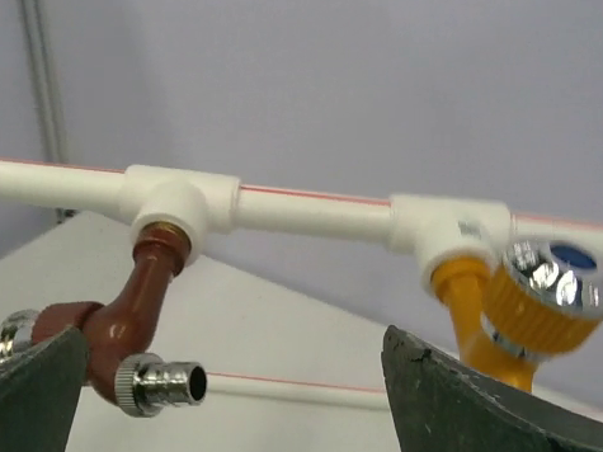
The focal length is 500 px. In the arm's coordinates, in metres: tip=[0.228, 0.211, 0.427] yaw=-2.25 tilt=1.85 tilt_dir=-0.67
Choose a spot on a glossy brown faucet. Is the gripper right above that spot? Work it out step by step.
Glossy brown faucet: at (117, 328)
Where the gripper would land: below the picture
Error right in the picture ≈ -0.046 m
Error up in the picture ≈ 0.045 m
Picture right, in the arm's axes = (cos(yaw), sin(yaw)) = (cos(-2.25), sin(-2.25)) = (-0.628, -0.778)
Picture up, in the arm's axes = (-sin(yaw), cos(yaw)) = (0.778, -0.628)
Move = error right × picture right + error up × picture up = -0.046 × (-0.628, -0.778) + 0.045 × (0.778, -0.628) = (0.064, 0.008) m
Target = tip + move = (0.228, 0.211) + (0.064, 0.008) = (0.292, 0.219) m
Distance to move = √(0.064² + 0.008²) = 0.064 m
Lined up (within 0.02 m)? 0.064 ≥ 0.02, so no
